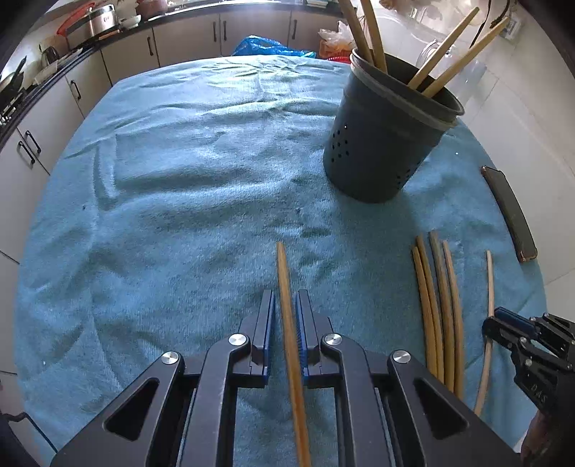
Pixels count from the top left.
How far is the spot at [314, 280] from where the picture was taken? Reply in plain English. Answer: From where the picture was taken, the spot at [314, 280] is about 13.9 cm away.
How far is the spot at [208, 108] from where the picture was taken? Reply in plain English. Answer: From where the picture was taken, the spot at [208, 108] is about 20.8 cm away.
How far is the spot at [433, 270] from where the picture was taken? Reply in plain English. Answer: From where the picture was taken, the spot at [433, 270] is about 15.1 cm away.
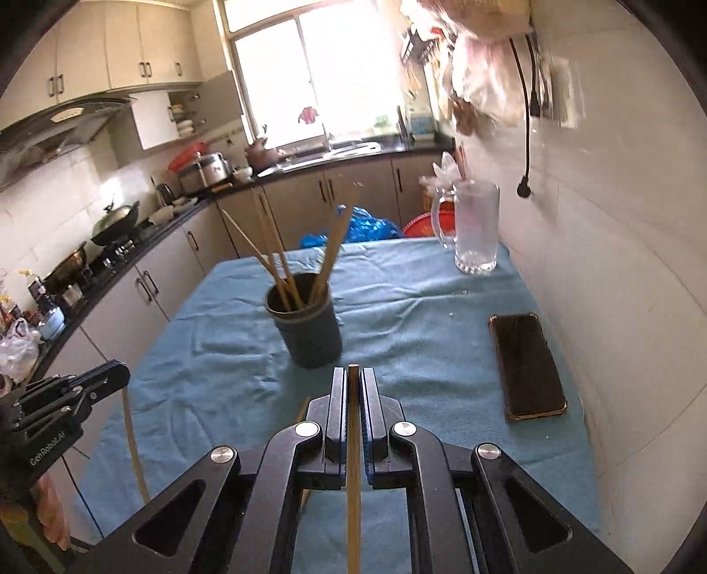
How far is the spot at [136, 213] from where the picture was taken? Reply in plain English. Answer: From where the picture was taken, the spot at [136, 213] is about 103.3 cm away.
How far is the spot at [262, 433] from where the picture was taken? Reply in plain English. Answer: From where the picture was taken, the spot at [262, 433] is about 28.8 cm away.
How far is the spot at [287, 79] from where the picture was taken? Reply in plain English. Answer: From where the picture was taken, the spot at [287, 79] is about 145.6 cm away.
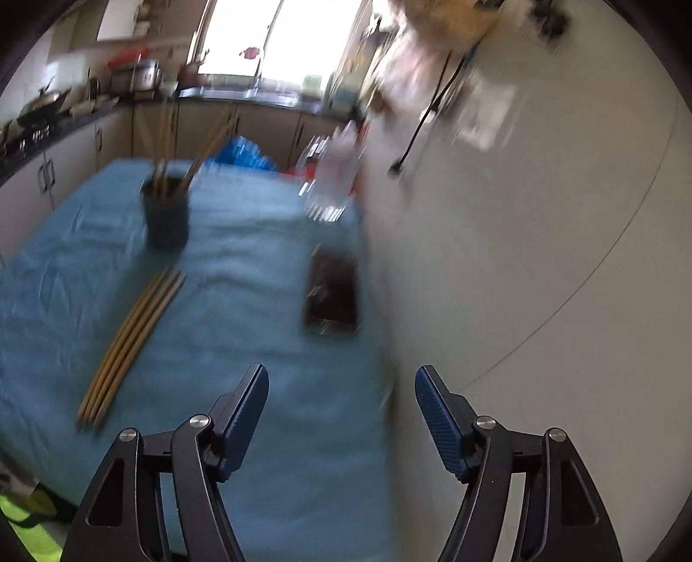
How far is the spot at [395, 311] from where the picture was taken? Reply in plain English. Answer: From where the picture was taken, the spot at [395, 311] is about 61.3 cm away.
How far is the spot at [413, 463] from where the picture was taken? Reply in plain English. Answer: From where the picture was taken, the spot at [413, 463] is about 41.3 cm away.
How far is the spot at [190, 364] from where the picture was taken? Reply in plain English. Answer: From where the picture was taken, the spot at [190, 364] is about 25.3 cm away.
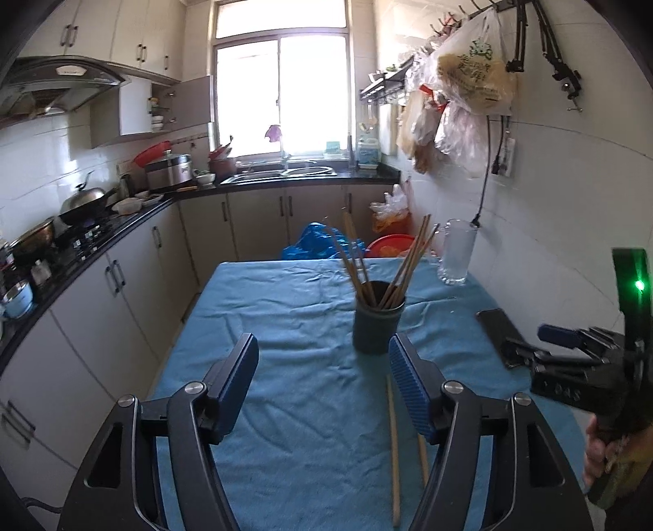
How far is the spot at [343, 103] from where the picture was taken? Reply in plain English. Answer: From where the picture was taken, the spot at [343, 103] is about 172.3 cm away.
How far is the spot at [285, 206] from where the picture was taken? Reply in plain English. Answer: From where the picture was taken, the spot at [285, 206] is about 150.7 cm away.
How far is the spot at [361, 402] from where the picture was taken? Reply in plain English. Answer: From where the picture was taken, the spot at [361, 402] is about 32.9 cm away.
